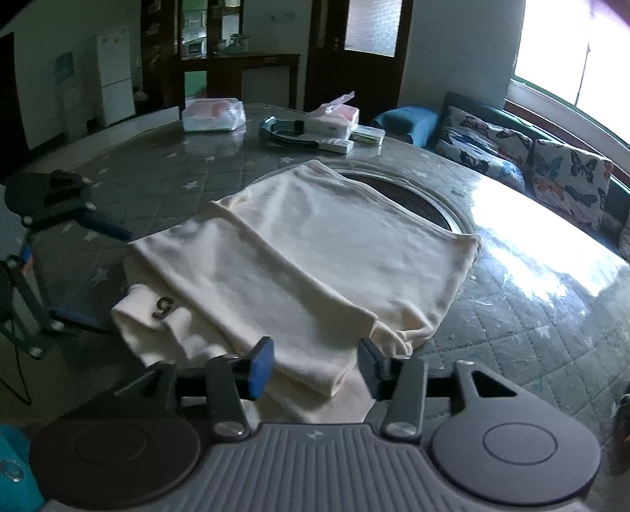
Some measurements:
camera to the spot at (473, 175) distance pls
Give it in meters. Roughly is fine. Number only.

0.51

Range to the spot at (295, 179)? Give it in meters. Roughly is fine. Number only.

0.40

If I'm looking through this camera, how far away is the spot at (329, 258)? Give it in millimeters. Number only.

290

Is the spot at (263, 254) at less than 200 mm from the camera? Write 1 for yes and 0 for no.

0

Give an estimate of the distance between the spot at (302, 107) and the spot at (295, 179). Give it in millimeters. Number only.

2390

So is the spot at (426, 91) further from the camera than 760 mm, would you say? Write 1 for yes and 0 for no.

1

